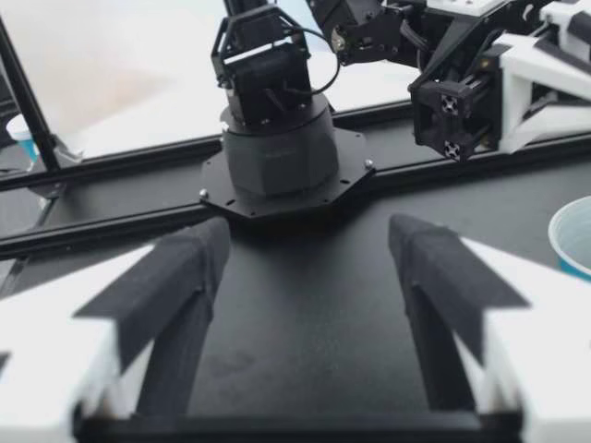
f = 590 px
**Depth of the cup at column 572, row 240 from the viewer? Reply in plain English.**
Maybe 41.4 centimetres.

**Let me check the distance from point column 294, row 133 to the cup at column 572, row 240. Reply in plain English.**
Approximately 29.6 centimetres.

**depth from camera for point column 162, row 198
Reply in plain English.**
The depth is 73.0 centimetres.

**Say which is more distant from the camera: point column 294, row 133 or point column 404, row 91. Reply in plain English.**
Point column 404, row 91 is farther.

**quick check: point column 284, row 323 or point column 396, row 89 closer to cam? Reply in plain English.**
Point column 284, row 323 is the nearer one.

